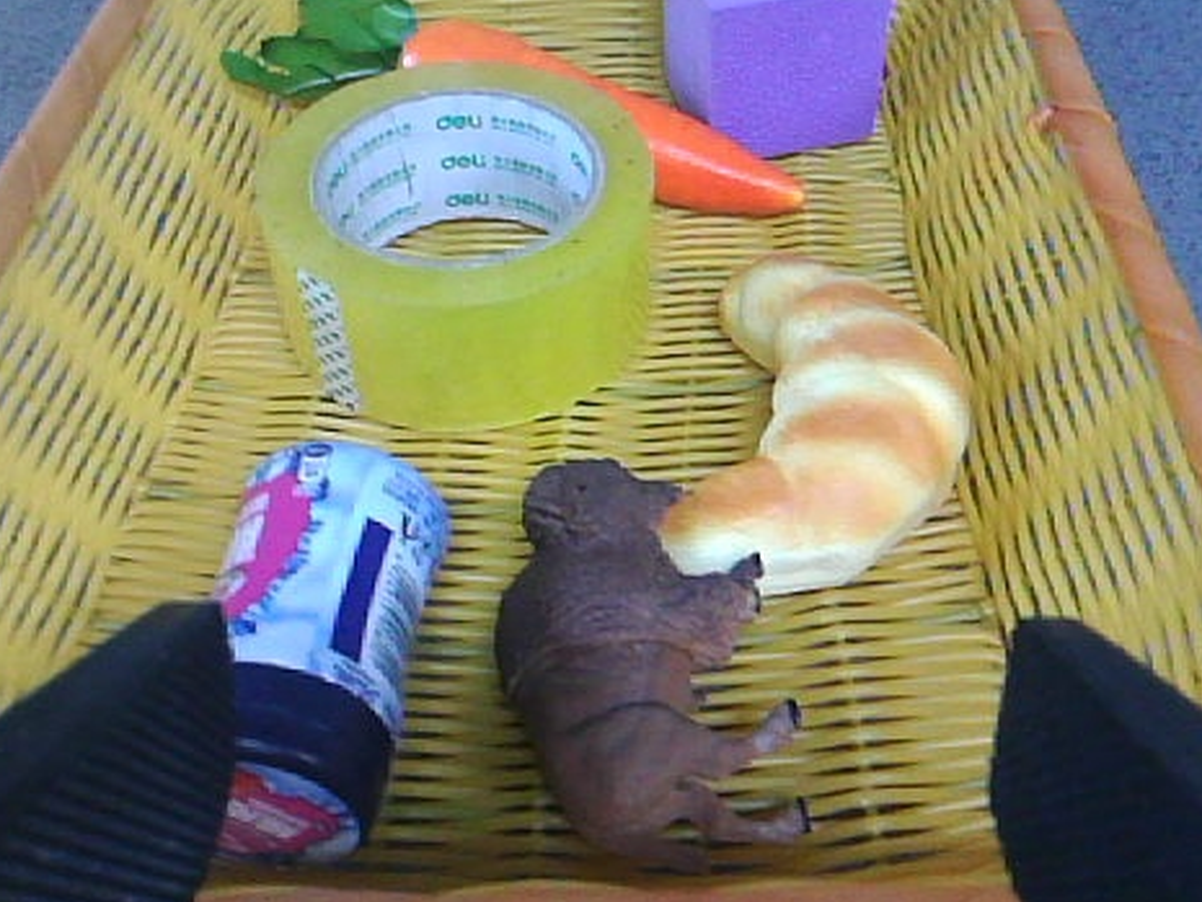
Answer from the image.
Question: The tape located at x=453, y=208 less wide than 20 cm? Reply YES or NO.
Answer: YES

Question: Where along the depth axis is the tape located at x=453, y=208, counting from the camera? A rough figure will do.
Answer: Around 41 cm.

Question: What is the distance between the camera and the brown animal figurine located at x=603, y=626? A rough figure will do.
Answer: I'd estimate 27 cm.

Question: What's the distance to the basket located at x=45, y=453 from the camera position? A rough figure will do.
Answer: 30 cm or so.

